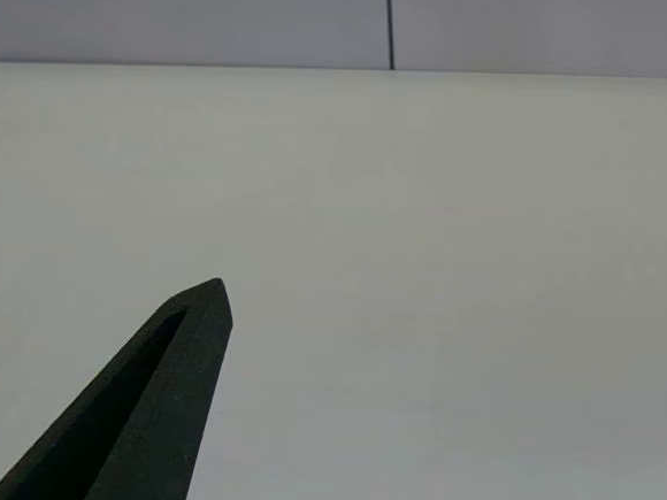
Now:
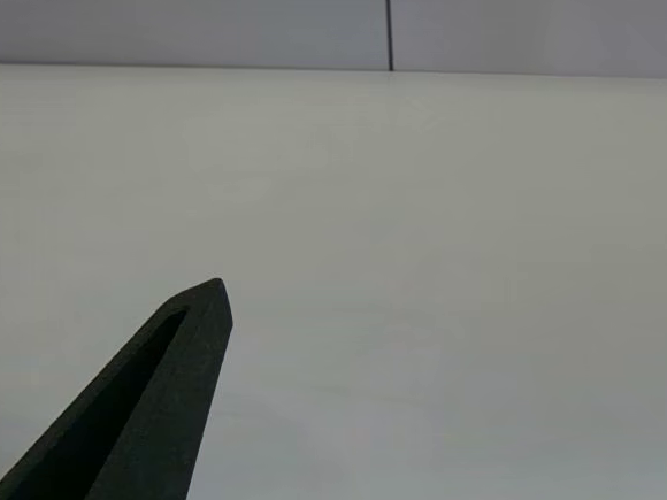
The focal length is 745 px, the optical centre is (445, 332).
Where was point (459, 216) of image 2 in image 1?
[459, 216]
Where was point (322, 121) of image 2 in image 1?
[322, 120]
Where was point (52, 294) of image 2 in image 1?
[51, 294]
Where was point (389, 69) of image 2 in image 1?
[389, 68]
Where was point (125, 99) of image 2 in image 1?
[125, 98]
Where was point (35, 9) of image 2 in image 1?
[34, 8]
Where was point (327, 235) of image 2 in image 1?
[327, 234]
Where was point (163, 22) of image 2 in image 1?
[163, 20]
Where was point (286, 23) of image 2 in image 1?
[286, 22]
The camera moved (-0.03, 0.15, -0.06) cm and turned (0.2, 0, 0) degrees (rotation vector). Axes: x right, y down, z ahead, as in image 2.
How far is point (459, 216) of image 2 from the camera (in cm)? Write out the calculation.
Same point in image 1: (459, 216)
Lens distortion: small
With the camera's turn undone = (459, 216) rotated by (-0.2, 0, 0) degrees = (459, 219)
Disparity in y = 219 − 216 = 3 px, too small to triangulate
Estimated depth ≈ 53.2 cm
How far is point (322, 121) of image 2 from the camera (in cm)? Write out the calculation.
Same point in image 1: (322, 120)
Lens distortion: small
With the camera's turn undone = (322, 120) rotated by (-0.2, 0, 0) degrees = (322, 123)
Disparity in y = 123 − 121 = 2 px, too small to triangulate
Estimated depth ≈ 64.0 cm
